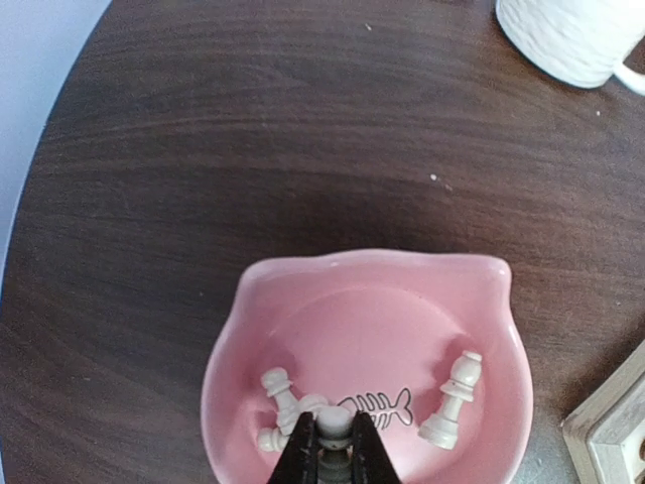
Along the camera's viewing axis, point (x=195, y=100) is 17.8 cm out.
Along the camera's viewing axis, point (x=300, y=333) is 14.0 cm out.
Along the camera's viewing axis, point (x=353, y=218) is 16.2 cm out.
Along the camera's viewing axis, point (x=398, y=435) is 13.3 cm out.
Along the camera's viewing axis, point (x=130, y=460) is 14.2 cm out.
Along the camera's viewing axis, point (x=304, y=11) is 19.0 cm out.
